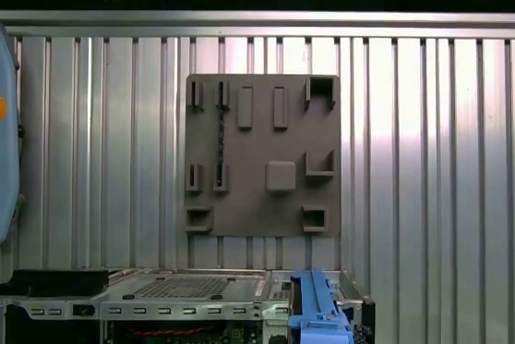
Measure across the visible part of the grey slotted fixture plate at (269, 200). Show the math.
True size ≈ 21.5 cm
Edges: (263, 75), (263, 236)
Size in pixels = 236 − 75 = 161 px
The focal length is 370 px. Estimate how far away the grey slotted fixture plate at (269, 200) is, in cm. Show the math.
Distance = focal length × true size / size in pixels = 370 × 21.5 / 161 = 49.4 cm
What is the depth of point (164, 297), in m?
0.34
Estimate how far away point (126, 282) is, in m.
0.40
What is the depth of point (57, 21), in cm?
49.3
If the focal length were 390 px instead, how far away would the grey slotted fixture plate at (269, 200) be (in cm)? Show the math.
Distance = focal length × true size / size in pixels = 390 × 21.5 / 161 = 52.1 cm
